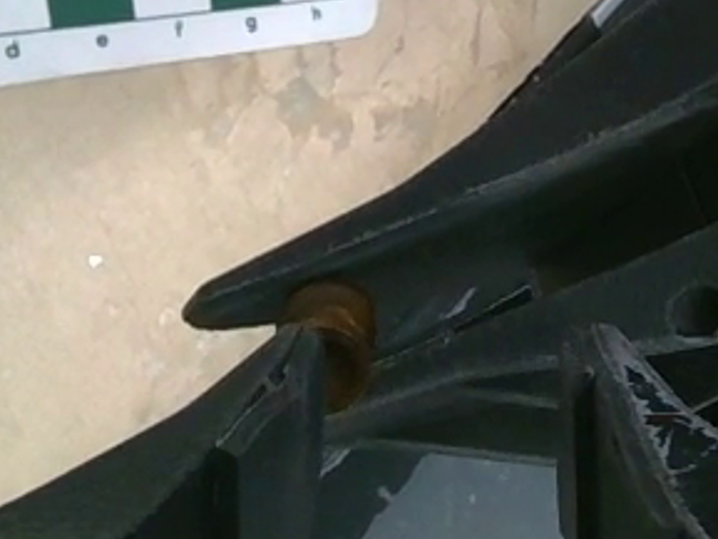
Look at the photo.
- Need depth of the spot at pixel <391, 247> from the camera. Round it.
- 0.18 m
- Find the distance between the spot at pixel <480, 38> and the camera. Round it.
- 0.59 m
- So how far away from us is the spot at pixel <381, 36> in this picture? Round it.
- 0.55 m
